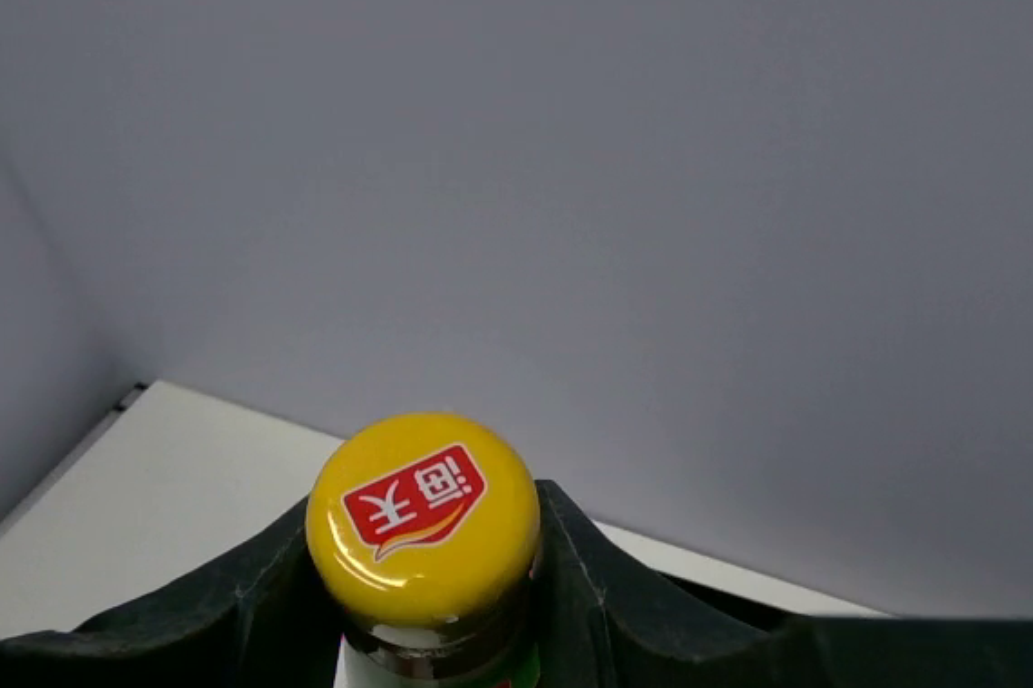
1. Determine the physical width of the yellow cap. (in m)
0.033
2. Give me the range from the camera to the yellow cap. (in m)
0.101
